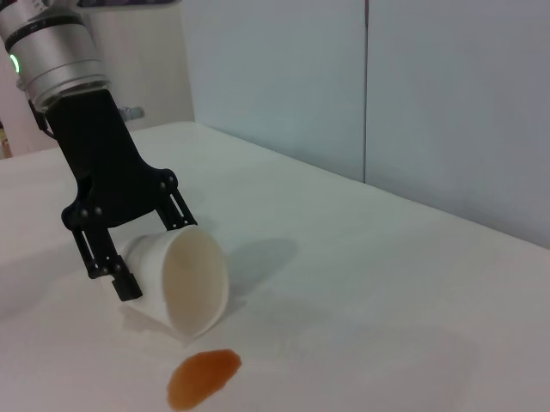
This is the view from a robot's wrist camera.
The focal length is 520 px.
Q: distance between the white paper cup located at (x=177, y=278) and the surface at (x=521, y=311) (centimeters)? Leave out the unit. 25.6
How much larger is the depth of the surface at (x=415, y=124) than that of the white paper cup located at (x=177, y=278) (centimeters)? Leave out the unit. 17.2
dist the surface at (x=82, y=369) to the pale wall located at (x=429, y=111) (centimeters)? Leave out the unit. 39.2
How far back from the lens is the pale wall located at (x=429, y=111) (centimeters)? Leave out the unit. 52.8
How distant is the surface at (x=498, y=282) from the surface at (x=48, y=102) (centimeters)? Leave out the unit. 36.1
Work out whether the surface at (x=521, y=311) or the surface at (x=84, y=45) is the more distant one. surface at (x=521, y=311)
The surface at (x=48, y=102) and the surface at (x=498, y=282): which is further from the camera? surface at (x=498, y=282)
